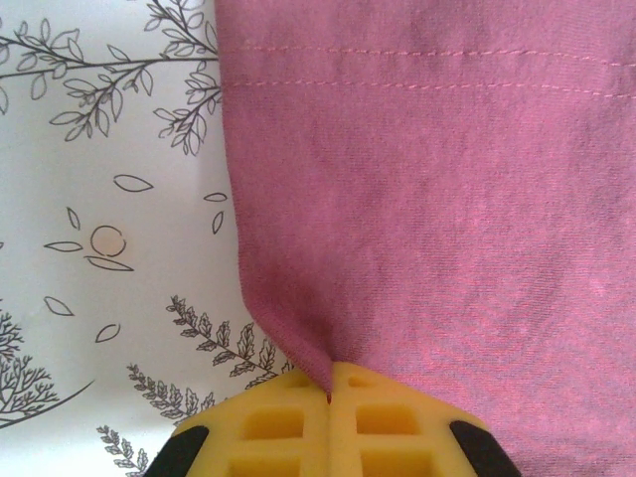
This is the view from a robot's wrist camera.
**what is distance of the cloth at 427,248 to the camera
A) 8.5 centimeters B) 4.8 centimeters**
A

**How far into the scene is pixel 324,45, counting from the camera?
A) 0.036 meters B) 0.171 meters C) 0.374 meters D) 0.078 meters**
D

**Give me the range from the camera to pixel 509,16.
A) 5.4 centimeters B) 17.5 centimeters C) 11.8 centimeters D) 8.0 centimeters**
D

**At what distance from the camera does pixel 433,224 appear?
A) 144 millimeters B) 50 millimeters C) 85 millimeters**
C

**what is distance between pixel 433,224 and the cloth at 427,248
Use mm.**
6 millimeters

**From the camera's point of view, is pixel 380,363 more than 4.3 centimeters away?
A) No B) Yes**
B

